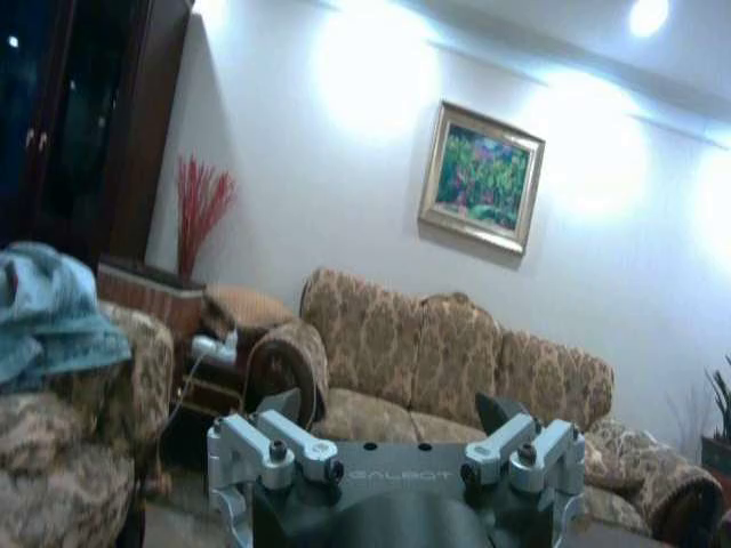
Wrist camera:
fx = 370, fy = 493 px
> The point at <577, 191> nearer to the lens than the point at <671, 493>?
no
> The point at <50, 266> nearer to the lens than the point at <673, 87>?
yes
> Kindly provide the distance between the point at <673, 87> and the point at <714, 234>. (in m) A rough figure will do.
roughly 0.9 metres
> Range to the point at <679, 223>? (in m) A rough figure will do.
Looks like 2.7 metres.
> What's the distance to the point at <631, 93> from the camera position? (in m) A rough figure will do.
Close to 2.7 metres.
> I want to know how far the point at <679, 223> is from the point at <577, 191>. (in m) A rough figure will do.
The distance is about 0.8 metres.
